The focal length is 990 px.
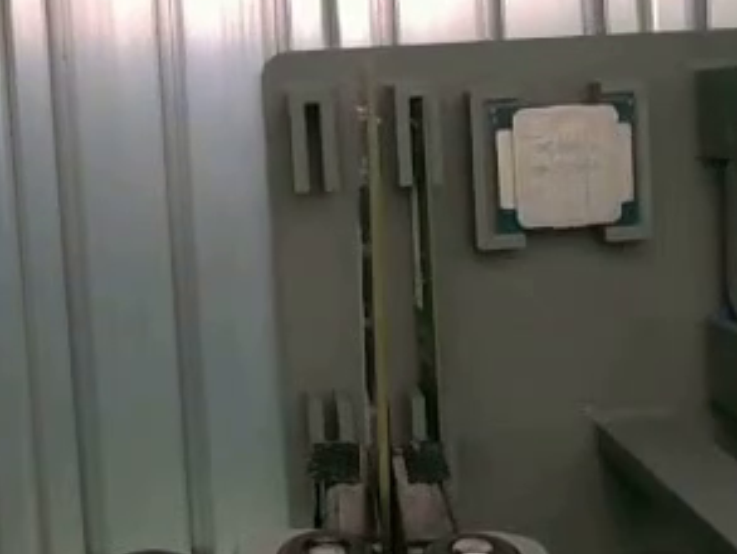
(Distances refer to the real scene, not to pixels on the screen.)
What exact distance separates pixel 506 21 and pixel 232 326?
0.498 feet

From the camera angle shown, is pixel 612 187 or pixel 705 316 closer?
pixel 612 187

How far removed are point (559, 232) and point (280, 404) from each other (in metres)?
0.121

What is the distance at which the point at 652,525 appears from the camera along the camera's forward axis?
1.279 feet

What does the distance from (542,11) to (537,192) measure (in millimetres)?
70

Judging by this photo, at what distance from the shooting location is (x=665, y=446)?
35.0 centimetres

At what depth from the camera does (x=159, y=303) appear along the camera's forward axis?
1.201 feet

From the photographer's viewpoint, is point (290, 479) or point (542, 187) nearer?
point (542, 187)

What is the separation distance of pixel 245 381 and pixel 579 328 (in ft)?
0.413

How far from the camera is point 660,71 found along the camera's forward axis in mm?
366

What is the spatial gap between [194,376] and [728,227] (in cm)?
20.3

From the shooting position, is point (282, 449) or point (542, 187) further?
point (282, 449)

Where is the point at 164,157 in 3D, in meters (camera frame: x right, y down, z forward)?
(-0.075, -0.044, 0.359)

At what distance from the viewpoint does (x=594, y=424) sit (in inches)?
15.02

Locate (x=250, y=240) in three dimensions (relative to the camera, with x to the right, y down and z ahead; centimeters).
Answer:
(-4.4, -1.4, 36.4)

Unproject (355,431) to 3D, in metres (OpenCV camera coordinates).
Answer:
(-0.005, 0.056, 0.373)

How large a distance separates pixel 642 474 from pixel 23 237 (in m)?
0.232

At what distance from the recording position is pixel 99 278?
0.363 meters

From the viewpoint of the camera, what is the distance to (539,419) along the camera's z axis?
0.380 metres

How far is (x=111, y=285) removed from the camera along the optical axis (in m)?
0.364

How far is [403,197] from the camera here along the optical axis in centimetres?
36.1
